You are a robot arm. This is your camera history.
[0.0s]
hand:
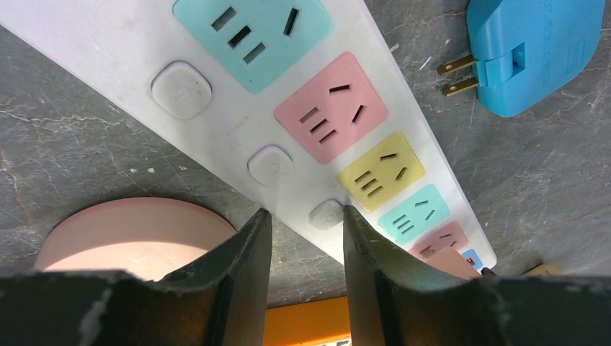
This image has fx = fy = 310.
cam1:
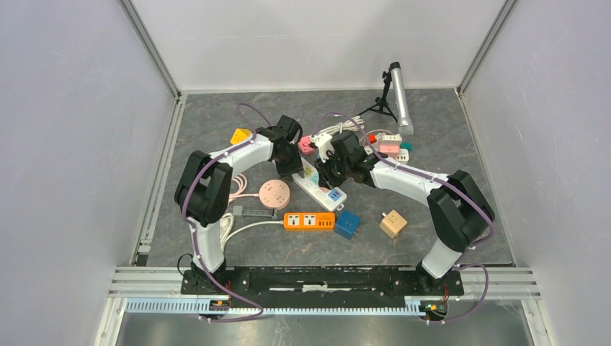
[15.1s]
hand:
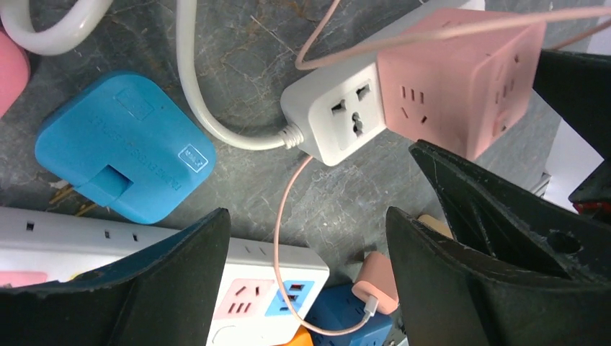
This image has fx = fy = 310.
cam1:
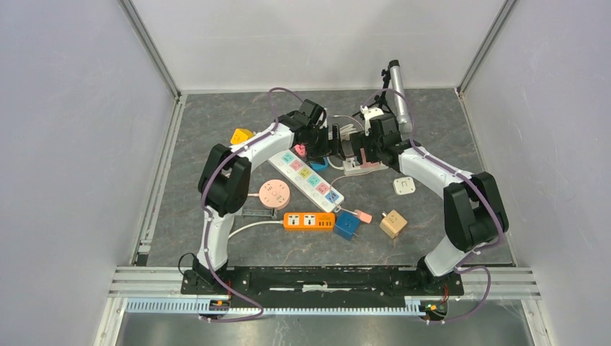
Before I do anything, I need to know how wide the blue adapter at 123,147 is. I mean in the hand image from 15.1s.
2.6 inches

